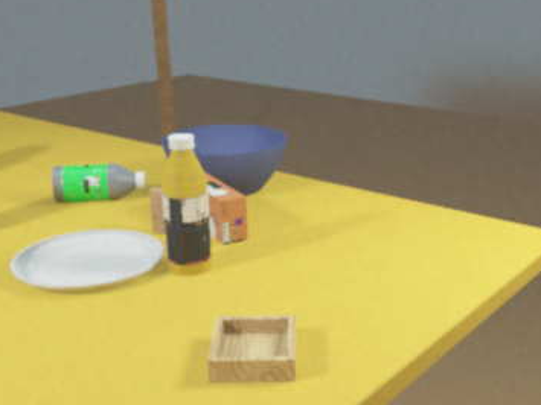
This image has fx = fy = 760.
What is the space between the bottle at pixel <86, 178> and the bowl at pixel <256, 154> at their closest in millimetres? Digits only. 44
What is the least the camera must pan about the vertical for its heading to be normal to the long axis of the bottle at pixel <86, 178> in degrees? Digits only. 6
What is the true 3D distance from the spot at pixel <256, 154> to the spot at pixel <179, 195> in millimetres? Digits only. 300
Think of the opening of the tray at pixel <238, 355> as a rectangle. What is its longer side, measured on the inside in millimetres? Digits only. 79
